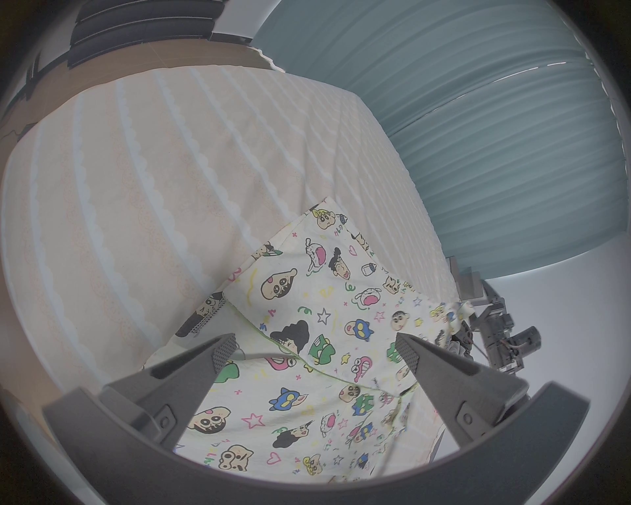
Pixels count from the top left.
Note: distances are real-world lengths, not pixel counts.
- measured distance the point at column 274, row 222 to the point at column 451, row 225: 167.4 cm
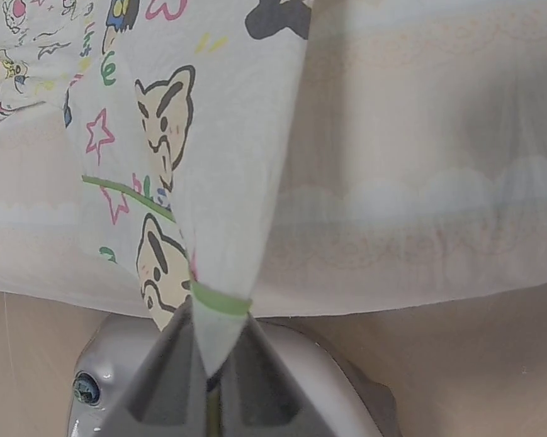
- measured distance the point at column 488, row 156 to the point at column 210, row 180: 10.3 cm
